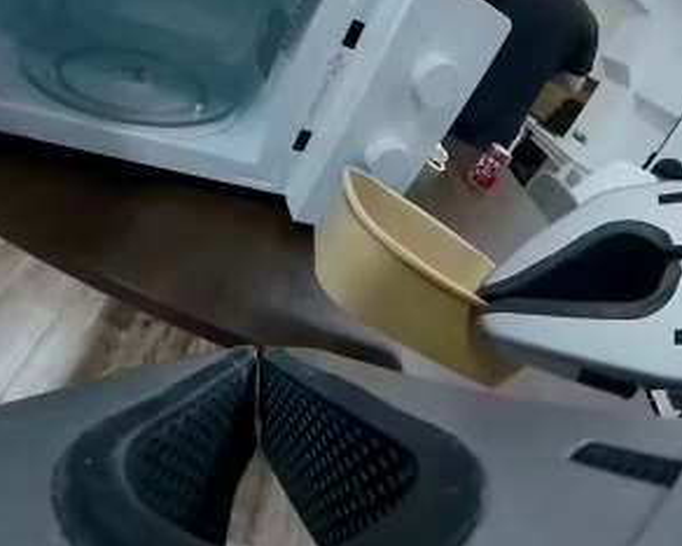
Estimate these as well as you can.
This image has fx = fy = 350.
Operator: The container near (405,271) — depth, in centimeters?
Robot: approximately 16.8cm
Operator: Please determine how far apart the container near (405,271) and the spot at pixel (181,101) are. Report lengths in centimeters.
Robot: approximately 29.3cm
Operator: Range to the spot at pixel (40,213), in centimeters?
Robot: approximately 20.4cm
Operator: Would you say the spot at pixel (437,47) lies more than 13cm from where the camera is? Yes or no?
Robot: yes
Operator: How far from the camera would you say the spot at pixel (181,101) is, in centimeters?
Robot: approximately 30.6cm
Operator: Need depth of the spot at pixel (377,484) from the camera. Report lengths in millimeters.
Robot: approximately 77mm
